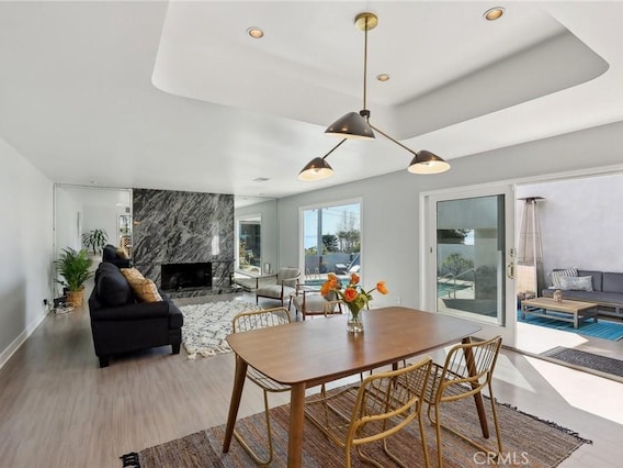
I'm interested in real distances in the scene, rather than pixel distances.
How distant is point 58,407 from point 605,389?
4654 millimetres

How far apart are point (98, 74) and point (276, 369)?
84.1 inches

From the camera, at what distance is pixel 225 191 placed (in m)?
7.72

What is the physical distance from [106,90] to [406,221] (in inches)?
160

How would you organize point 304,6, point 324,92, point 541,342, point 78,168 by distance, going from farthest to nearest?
point 78,168, point 541,342, point 324,92, point 304,6

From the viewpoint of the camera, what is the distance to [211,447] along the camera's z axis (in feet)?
7.04

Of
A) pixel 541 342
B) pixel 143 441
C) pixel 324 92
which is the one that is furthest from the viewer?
pixel 541 342

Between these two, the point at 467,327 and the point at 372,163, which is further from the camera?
the point at 372,163

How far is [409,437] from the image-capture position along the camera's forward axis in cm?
224

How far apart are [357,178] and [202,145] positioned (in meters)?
2.90

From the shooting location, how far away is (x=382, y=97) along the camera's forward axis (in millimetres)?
3123

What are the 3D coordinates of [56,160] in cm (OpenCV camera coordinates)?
(-351, -100, 460)

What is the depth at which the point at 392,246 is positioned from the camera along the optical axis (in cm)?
533

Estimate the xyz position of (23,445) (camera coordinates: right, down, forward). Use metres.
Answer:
(-1.88, 1.38, 2.18)

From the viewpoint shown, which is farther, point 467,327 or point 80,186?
point 80,186

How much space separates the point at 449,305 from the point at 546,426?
7.77ft

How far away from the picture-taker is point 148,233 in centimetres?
738

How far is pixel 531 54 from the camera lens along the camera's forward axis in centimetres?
235

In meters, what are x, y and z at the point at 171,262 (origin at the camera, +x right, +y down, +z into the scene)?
(-3.20, 0.64, 7.60)

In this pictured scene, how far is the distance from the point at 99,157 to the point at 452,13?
4.47 metres

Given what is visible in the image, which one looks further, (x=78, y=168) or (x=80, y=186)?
(x=80, y=186)

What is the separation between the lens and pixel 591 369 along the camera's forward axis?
3262 mm

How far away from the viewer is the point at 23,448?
7.05 ft
